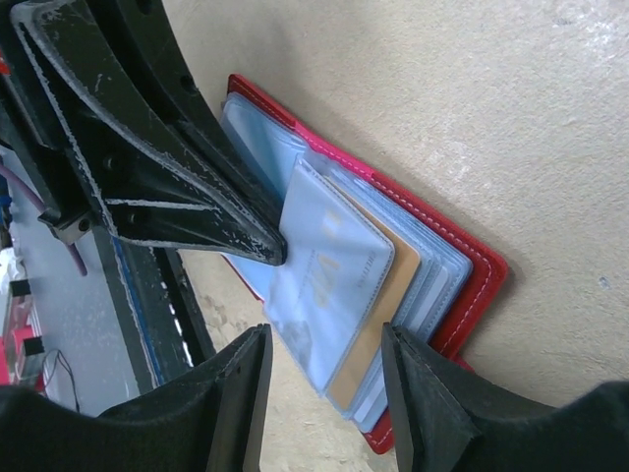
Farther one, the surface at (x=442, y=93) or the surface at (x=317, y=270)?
surface at (x=317, y=270)
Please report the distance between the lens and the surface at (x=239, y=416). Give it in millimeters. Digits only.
107
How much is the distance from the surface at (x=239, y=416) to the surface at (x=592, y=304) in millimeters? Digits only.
100
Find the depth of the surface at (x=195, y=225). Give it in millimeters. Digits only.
198
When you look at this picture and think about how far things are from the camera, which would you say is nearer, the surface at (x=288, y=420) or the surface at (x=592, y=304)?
surface at (x=592, y=304)
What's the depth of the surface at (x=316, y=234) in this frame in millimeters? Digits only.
171
